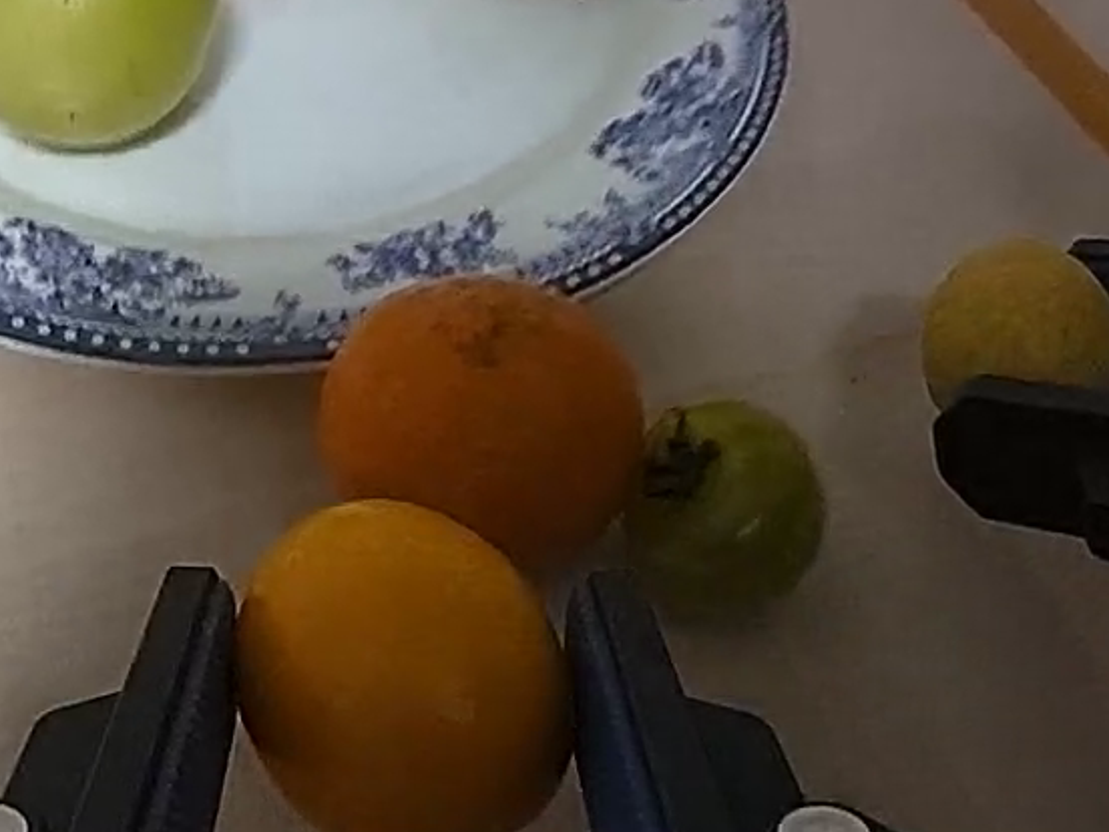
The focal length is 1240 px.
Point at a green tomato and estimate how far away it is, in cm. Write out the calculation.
Pixel: (732, 501)
Edge pixels: (726, 400), (726, 613)
Span in the image = 613 - 400 = 213 px
Real span ≈ 2.9 cm
Distance from the camera = focal length * real span / span in the image = 1240 * 2.9 / 213 = 16.9 cm
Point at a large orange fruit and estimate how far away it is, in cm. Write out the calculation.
Pixel: (487, 400)
Edge pixels: (339, 351), (640, 469)
Span in the image = sqrt((640 - 339)^2 + (469 - 351)^2) = 323 px
Real span ≈ 4.2 cm
Distance from the camera = focal length * real span / span in the image = 1240 * 4.2 / 323 = 16.1 cm
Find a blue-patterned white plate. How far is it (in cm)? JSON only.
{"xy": [396, 111], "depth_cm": 23.2}
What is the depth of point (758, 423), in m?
0.162
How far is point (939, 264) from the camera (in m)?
0.215
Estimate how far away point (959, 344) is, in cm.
14.6
